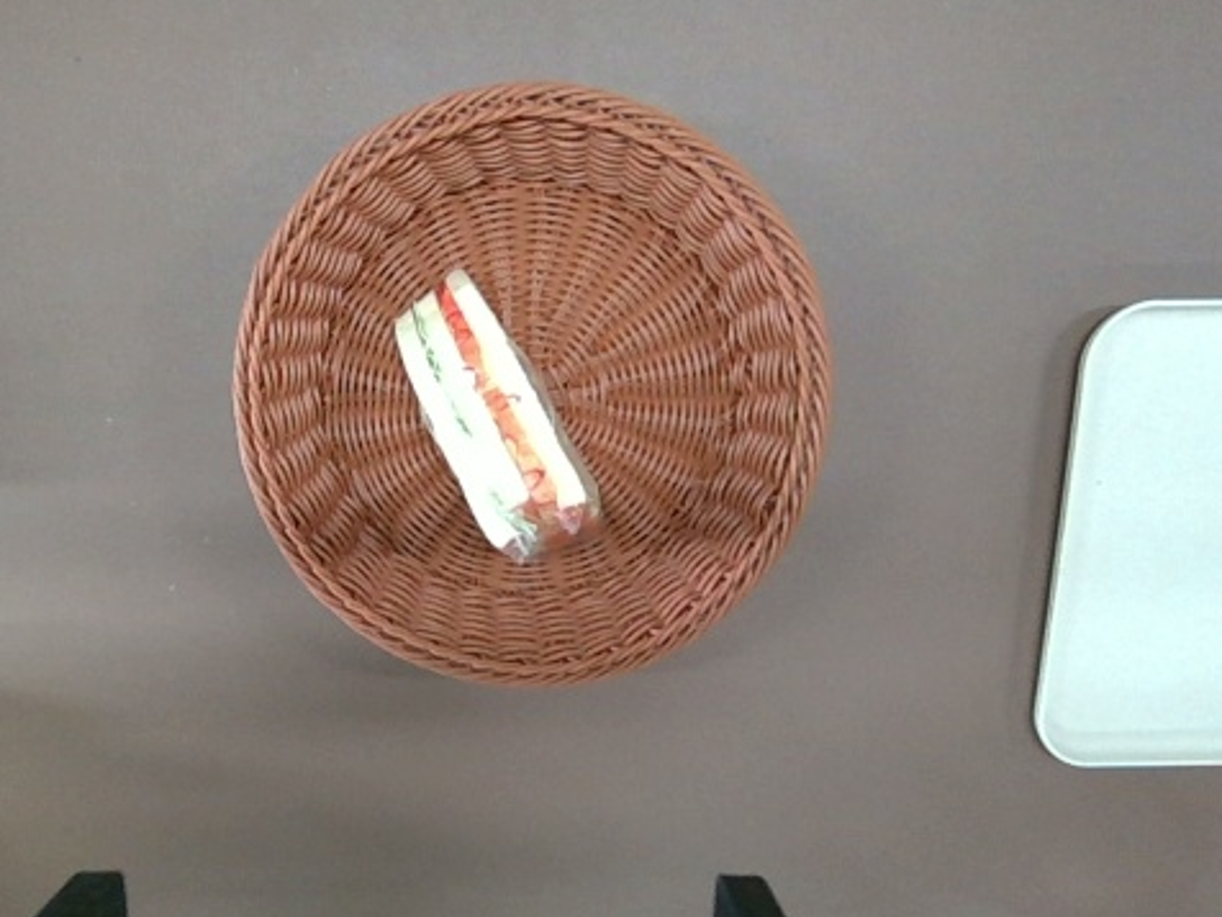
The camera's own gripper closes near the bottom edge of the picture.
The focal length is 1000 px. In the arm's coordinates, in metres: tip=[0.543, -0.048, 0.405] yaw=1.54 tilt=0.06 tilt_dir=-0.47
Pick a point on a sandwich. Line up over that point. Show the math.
Sandwich: pixel (491, 417)
Spot straight below the gripper: (487, 552)
Offset right in the picture: about 0.001 m
Offset up in the picture: about 0.054 m
Picture right, in the arm's axes = (cos(yaw), sin(yaw)) = (cos(1.54), sin(1.54)) = (0.031, 1.000)
Picture up, in the arm's axes = (-sin(yaw), cos(yaw)) = (-1.000, 0.031)
Move = offset right * picture right + offset up * picture up = 0.001 * (0.031, 1.000) + 0.054 * (-1.000, 0.031) = (-0.054, 0.003) m
New position = tip + move = (0.543, -0.048) + (-0.054, 0.003) = (0.489, -0.045) m
Length of the move = sqrt((-0.054)^2 + 0.003^2) = 0.054 m
Lined up before moving (within 0.02 m)? 0.054 >= 0.02, so no
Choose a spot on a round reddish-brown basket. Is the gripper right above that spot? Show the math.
Round reddish-brown basket: pixel (702, 278)
Spot straight below the gripper: (487, 552)
Offset right in the picture: about 0.107 m
Offset up in the picture: about 0.118 m
Picture right, in the arm's axes = (cos(yaw), sin(yaw)) = (cos(1.54), sin(1.54)) = (0.031, 1.000)
Picture up, in the arm's axes = (-sin(yaw), cos(yaw)) = (-1.000, 0.031)
Move = offset right * picture right + offset up * picture up = 0.107 * (0.031, 1.000) + 0.118 * (-1.000, 0.031) = (-0.115, 0.111) m
New position = tip + move = (0.543, -0.048) + (-0.115, 0.111) = (0.428, 0.063) m
Length of the move = sqrt((-0.115)^2 + 0.111^2) = 0.160 m
Lined up (within 0.02 m)? 0.160 >= 0.02, so no
